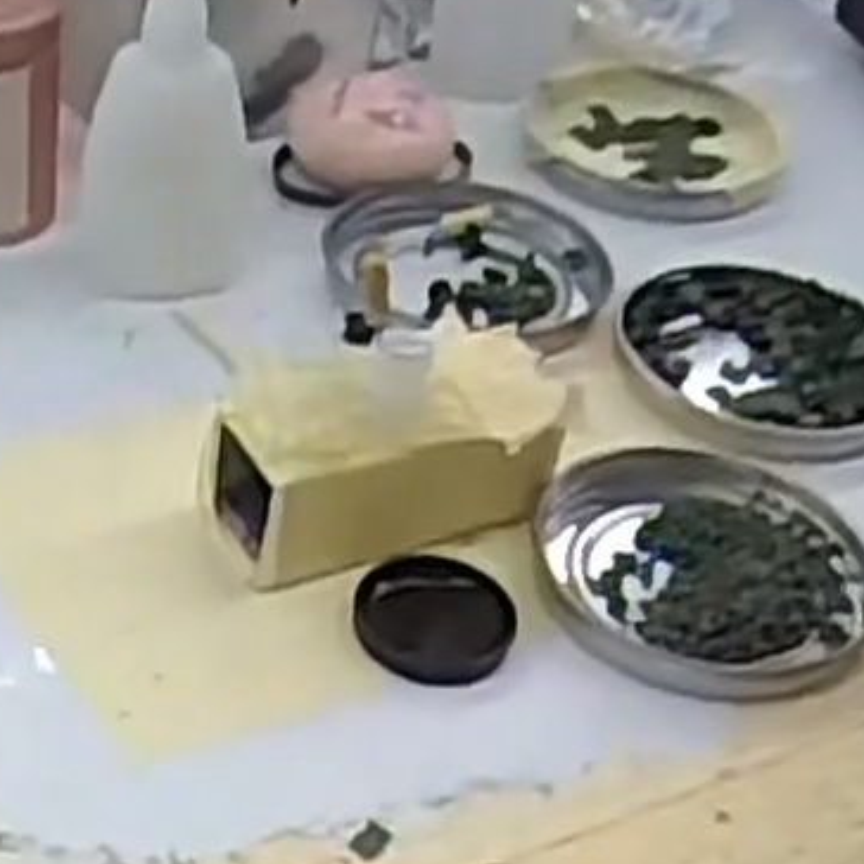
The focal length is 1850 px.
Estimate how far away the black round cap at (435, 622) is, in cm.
41.7
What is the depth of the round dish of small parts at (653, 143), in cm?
58.7
